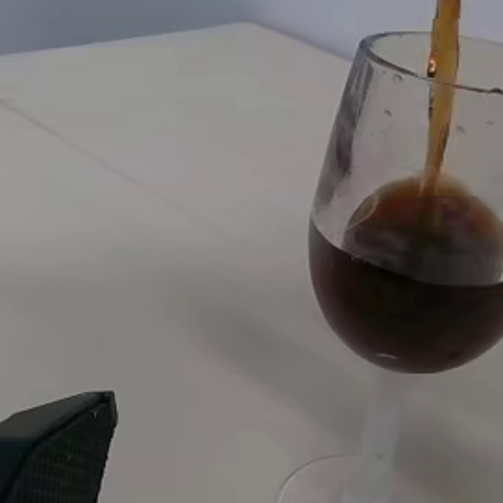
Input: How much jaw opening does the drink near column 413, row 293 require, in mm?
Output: Roughly 57 mm
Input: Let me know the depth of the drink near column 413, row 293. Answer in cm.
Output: Roughly 19.9 cm
